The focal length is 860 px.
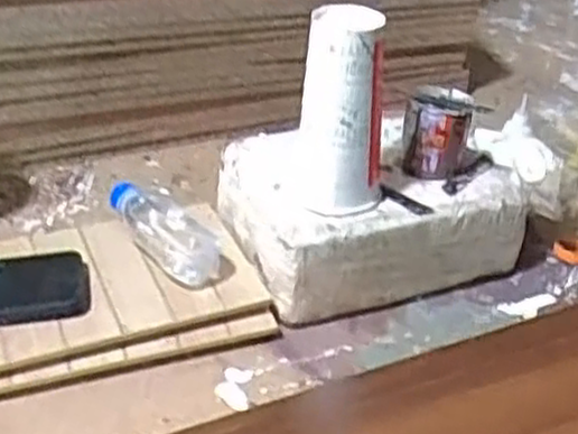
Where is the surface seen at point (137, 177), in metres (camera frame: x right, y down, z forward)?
(-0.180, -0.047, 1.048)

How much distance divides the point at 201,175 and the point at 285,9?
0.738 ft

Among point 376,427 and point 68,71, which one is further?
point 68,71

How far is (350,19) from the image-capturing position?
0.72 metres

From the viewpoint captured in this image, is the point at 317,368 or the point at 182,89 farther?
the point at 182,89

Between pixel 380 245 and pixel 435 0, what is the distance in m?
0.49

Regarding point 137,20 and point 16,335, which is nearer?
point 16,335

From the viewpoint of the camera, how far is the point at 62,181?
1015mm

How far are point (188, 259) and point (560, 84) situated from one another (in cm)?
82.2

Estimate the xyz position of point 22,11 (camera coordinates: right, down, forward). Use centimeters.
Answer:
(-28.5, -22.1, 95.8)

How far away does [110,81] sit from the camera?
1037mm

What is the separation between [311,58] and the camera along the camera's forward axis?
2.428ft

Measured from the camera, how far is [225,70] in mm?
1081

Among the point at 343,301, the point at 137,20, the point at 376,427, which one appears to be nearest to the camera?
the point at 376,427

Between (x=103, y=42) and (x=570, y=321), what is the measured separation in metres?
0.61

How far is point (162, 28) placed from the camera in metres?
1.02

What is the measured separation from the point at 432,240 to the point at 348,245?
0.09 m

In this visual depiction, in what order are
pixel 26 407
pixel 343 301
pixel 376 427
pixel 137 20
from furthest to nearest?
pixel 137 20 → pixel 343 301 → pixel 26 407 → pixel 376 427

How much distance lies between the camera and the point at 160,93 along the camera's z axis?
1.07 metres

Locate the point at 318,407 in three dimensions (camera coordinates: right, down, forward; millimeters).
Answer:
(21, 135, 612)

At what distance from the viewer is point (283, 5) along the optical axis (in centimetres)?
104.4

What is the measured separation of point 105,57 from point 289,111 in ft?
0.83

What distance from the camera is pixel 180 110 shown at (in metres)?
1.09
